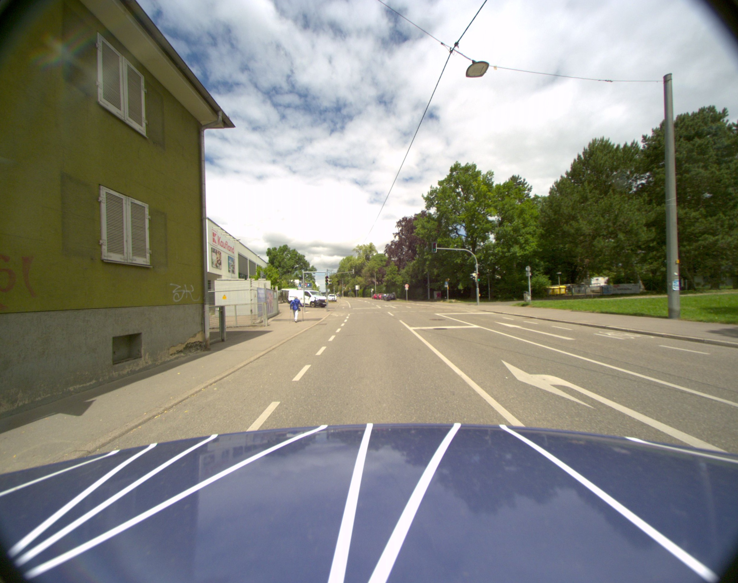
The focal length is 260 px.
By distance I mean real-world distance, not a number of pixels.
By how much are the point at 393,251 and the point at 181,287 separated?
5383 centimetres

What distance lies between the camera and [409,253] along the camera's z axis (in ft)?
186

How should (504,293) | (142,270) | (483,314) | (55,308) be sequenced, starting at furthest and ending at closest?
(504,293) > (483,314) > (142,270) > (55,308)

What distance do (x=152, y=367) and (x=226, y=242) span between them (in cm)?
3909

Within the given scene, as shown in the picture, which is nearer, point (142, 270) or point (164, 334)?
point (142, 270)

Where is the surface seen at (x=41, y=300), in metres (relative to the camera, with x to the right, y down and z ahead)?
(-4.72, 0.09, 3.71)

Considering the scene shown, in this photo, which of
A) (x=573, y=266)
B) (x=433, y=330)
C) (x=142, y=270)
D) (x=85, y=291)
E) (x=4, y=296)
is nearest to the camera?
(x=4, y=296)

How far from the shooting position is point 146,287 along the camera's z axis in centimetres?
547

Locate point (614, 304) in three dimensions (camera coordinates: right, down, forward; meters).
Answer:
(15.89, 0.66, 16.91)

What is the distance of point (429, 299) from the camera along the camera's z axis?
41.5 m

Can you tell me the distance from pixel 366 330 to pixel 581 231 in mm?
25148

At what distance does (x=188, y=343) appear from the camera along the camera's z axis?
669 centimetres

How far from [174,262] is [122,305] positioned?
1.68 meters

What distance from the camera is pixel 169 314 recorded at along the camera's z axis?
6073 millimetres

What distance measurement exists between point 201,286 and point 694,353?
1298 cm

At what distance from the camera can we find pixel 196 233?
7.13 m

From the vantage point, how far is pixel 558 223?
2612cm

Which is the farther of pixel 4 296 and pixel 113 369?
pixel 113 369

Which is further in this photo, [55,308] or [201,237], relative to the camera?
[201,237]

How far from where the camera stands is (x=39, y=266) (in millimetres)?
3723

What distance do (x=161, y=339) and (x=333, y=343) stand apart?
4652 mm

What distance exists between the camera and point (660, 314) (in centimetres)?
1175

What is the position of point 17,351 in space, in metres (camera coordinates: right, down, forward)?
(-4.70, 0.76, 3.46)
